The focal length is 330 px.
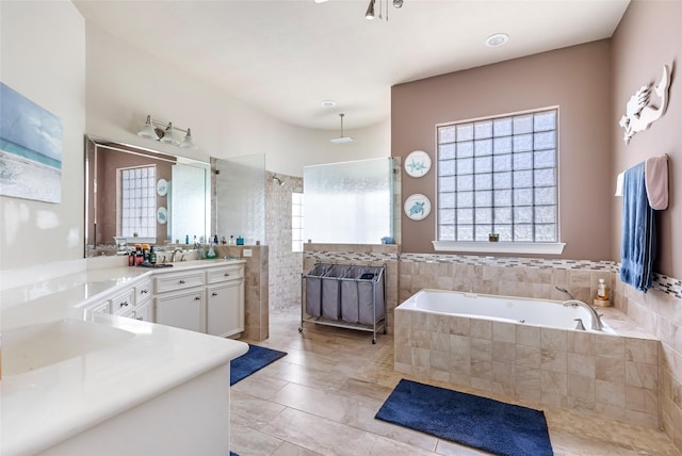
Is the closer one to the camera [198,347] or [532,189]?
[198,347]

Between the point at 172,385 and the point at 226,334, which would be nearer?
the point at 172,385

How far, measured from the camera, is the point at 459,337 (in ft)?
8.87

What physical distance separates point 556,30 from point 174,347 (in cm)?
377

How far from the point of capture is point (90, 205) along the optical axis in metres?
2.78

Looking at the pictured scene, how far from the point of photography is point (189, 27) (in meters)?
2.88

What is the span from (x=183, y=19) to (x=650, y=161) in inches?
144

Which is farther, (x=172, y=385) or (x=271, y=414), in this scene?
(x=271, y=414)

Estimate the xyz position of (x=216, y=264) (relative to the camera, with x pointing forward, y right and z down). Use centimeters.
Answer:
(338, -128, 38)

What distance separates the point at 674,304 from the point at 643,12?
2077 mm

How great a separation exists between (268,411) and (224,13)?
10.1 feet

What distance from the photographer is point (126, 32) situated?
9.69 ft

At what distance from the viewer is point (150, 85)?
336 cm

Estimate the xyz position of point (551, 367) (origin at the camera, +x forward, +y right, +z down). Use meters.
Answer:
(2.39, 1.53, 1.01)

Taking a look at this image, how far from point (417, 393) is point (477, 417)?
452 mm

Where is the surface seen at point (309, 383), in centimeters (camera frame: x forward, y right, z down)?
(265, -25, 125)

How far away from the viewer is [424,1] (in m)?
2.56

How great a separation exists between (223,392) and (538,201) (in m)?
3.49

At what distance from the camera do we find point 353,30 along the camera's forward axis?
9.59 ft

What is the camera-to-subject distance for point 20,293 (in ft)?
5.71

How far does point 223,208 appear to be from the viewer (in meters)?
4.12

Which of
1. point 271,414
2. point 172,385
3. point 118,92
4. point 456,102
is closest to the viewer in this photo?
point 172,385

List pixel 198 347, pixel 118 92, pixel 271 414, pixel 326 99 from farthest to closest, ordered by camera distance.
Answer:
pixel 326 99 > pixel 118 92 > pixel 271 414 > pixel 198 347
